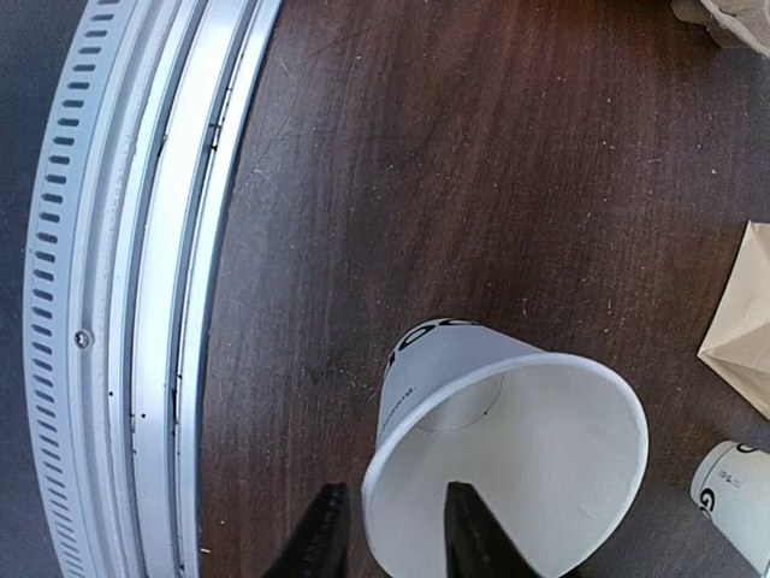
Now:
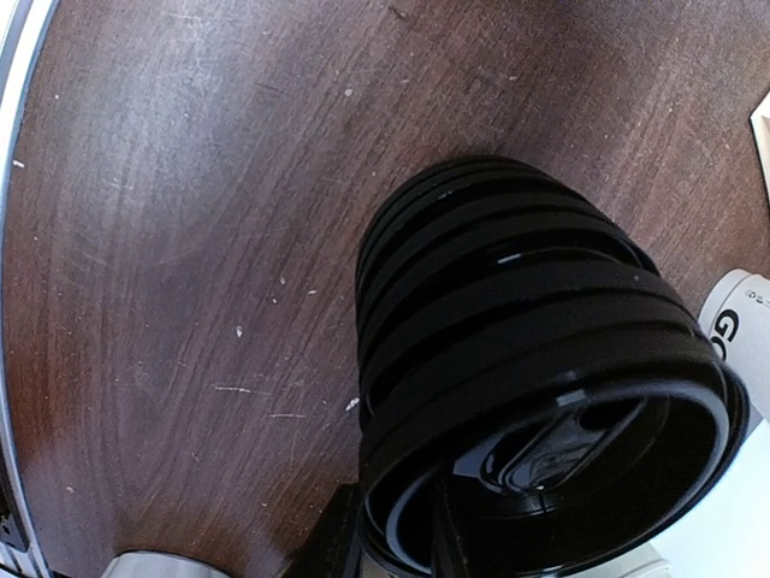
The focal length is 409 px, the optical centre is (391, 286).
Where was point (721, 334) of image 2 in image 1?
[705, 505]
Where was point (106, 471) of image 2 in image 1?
out of view
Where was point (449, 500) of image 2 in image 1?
on the gripper
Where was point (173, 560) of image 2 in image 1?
out of view
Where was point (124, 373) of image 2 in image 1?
out of view
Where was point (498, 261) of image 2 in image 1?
out of view
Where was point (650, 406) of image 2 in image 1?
out of view
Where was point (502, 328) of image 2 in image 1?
out of view
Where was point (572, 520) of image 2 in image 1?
out of view
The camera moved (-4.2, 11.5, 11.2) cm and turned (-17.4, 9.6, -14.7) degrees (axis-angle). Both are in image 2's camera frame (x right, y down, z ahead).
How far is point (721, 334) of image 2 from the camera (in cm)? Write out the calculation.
In image 1: (705, 505)
Lens distortion: too large to triangulate
Estimated depth ≈ 19.4 cm
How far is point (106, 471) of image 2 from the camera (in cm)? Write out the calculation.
In image 1: out of view, so can't triangulate
Estimated depth ≈ 18.8 cm
